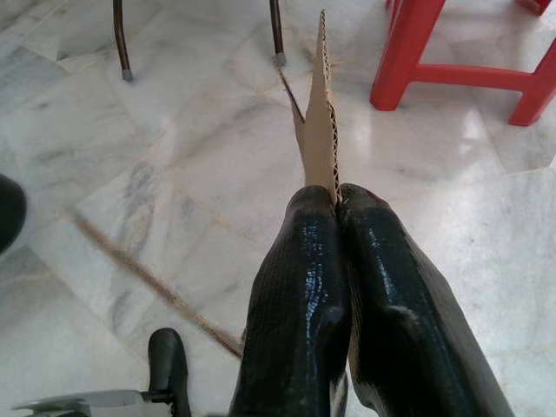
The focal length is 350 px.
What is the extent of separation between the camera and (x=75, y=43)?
1016mm

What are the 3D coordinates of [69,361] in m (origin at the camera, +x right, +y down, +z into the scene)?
(-0.428, 0.317, 0.727)

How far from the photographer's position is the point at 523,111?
2.403 ft

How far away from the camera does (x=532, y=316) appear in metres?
0.643

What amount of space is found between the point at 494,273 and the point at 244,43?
795 millimetres

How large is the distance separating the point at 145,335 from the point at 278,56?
0.714 metres

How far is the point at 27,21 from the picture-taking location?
3.528 feet

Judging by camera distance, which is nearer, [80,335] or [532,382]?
[532,382]

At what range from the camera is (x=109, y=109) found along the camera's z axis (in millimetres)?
927

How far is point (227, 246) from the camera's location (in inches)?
29.63

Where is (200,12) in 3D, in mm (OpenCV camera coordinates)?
(-216, -545, 982)

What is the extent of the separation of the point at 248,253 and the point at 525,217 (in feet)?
1.846

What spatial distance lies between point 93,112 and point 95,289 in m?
0.469

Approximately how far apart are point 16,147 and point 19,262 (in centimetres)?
32.0

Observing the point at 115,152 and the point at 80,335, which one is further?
the point at 115,152

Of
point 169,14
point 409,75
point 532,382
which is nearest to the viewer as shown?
point 532,382

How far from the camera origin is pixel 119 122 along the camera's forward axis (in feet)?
2.984

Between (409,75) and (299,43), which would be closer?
(409,75)

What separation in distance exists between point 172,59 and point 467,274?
2.879 ft

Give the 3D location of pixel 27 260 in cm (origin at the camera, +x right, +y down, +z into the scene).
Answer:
(-58.4, 12.2, 82.5)

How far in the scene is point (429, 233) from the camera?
715 mm

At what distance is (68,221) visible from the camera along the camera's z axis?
2.758 ft

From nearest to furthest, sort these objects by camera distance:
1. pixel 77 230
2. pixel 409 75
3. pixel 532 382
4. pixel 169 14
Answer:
pixel 532 382 < pixel 409 75 < pixel 77 230 < pixel 169 14
